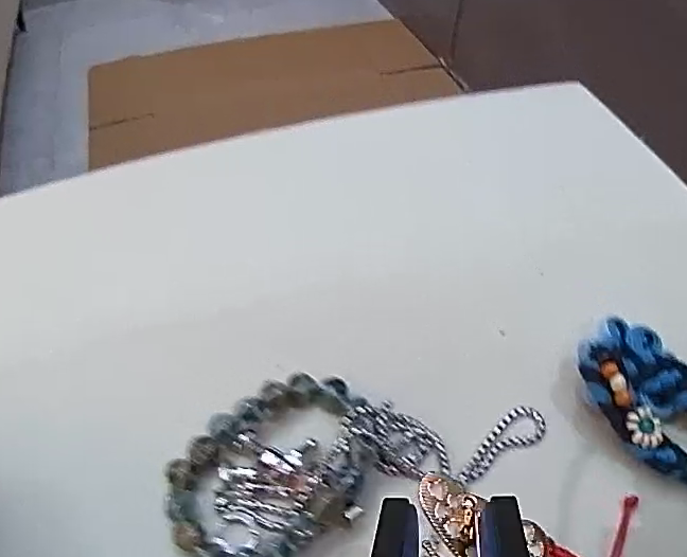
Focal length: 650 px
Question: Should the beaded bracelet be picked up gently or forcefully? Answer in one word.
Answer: Gently

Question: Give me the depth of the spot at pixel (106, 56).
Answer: 1.270 m

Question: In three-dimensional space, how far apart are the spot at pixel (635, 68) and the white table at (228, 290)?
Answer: 0.702 m

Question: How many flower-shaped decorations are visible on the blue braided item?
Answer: There is one flower-shaped decoration on it.

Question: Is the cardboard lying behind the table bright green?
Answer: No, it's brown.

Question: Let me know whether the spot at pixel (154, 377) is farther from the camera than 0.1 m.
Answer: Yes

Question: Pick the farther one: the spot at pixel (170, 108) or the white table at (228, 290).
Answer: The spot at pixel (170, 108)

